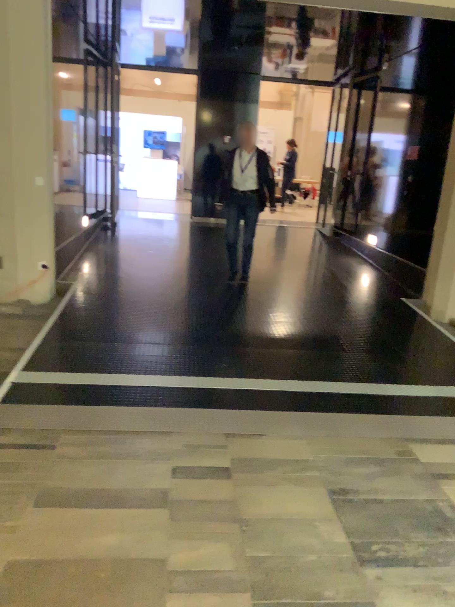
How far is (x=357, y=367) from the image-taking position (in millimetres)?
3811

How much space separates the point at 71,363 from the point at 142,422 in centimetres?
90

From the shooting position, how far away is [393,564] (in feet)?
6.59

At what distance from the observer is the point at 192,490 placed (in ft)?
7.73

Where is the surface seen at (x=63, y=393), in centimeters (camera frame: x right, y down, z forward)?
(-104, 58, 316)

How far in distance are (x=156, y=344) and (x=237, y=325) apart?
867 mm

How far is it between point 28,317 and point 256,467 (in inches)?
113

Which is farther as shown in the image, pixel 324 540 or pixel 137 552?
pixel 324 540

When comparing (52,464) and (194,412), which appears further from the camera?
(194,412)

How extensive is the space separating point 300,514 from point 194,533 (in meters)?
0.50

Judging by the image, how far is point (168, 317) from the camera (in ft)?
14.9

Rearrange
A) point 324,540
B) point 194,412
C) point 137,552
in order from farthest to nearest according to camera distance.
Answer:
point 194,412
point 324,540
point 137,552

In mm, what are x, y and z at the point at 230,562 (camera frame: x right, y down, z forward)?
(5, 1019, 1951)

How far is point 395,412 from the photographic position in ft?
10.7

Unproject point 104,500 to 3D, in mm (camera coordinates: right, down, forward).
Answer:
(-561, 896, 2248)

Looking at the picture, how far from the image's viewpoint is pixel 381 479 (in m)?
2.56

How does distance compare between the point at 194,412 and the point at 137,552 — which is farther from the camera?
the point at 194,412

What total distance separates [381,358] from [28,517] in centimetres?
285

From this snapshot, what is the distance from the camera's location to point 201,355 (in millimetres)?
3836

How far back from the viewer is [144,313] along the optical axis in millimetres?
4609

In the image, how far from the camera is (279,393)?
336 cm

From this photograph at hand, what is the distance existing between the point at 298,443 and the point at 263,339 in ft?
4.91

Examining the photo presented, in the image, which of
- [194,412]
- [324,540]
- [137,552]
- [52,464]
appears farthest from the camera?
[194,412]
